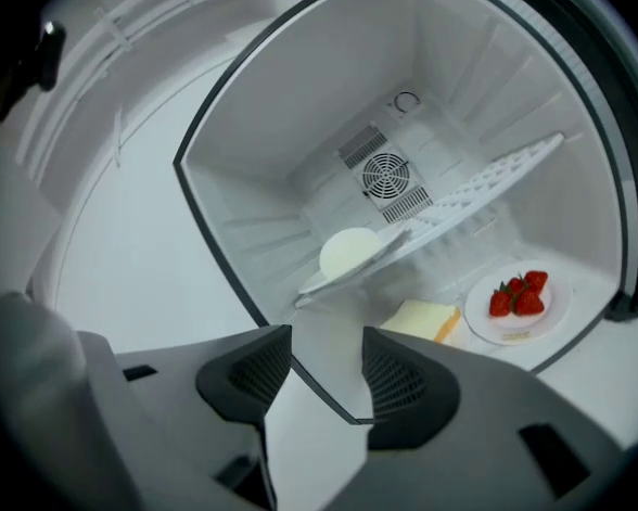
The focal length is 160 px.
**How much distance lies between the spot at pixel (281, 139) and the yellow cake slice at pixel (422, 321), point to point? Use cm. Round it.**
Estimated: 35 centimetres.

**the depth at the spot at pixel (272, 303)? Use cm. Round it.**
Roughly 17 centimetres from the viewpoint.

